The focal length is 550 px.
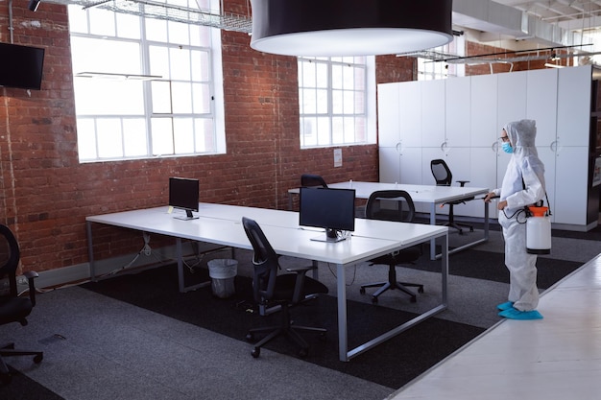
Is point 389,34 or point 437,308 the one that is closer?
point 389,34

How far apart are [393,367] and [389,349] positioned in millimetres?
310

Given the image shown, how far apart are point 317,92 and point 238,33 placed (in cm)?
198

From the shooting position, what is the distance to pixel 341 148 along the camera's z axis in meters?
9.05

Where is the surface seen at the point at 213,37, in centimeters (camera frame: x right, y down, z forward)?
(-111, -208, 707)

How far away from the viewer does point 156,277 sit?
6039mm

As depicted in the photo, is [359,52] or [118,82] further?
[118,82]

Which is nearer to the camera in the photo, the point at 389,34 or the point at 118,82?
the point at 389,34

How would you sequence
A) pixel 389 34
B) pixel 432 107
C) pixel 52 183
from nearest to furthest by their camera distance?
1. pixel 389 34
2. pixel 52 183
3. pixel 432 107

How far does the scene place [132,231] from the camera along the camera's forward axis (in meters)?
6.30

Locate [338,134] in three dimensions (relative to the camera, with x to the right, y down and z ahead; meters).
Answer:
(0.64, -1.10, 9.34)

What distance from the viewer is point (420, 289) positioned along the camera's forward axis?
204 inches

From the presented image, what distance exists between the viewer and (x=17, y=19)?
5.22 meters

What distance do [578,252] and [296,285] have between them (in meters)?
4.38

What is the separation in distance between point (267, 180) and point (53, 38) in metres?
3.29

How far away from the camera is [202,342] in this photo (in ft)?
13.5

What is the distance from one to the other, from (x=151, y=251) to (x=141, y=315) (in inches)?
69.3

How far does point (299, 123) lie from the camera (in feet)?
27.0

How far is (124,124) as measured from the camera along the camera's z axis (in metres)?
6.30

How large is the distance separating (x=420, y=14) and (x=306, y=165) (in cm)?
667

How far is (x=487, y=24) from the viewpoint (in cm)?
864

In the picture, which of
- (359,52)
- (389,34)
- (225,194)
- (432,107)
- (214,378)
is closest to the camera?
(389,34)

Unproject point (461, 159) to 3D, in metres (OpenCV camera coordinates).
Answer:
(2.60, -0.65, 8.93)
